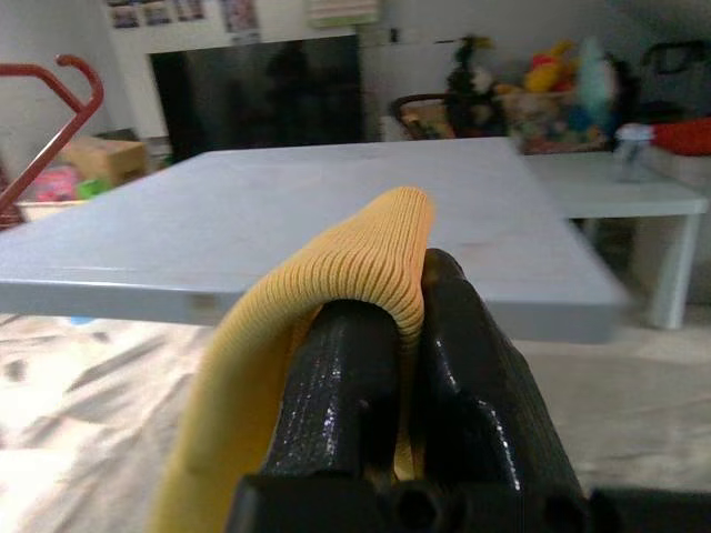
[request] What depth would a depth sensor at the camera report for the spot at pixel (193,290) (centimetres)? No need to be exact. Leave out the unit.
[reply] 41
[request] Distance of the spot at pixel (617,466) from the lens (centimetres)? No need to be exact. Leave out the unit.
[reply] 99
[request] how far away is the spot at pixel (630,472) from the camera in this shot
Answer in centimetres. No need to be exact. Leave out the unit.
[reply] 98
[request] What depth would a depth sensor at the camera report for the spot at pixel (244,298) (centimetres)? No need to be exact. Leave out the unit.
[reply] 7
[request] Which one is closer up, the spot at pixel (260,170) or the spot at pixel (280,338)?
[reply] spot at pixel (280,338)
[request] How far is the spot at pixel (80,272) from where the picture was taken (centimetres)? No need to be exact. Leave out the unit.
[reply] 46
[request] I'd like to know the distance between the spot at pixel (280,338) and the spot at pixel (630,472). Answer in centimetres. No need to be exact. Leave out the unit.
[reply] 118
